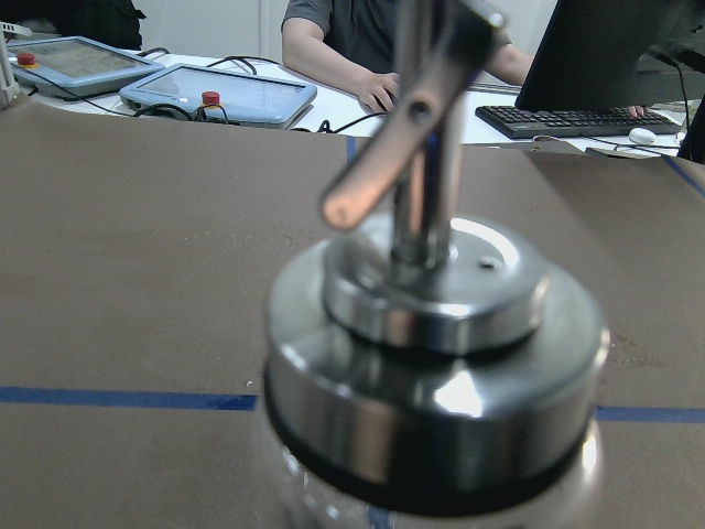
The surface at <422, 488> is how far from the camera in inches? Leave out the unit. 5.4
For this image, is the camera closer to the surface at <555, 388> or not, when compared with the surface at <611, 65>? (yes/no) yes
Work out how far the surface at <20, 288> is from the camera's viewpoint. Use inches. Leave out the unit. 12.9
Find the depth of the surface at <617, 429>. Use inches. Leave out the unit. 11.3
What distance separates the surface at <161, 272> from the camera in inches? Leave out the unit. 14.1
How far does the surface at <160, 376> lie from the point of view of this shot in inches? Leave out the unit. 11.1
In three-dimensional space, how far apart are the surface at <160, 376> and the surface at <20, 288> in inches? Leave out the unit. 4.9
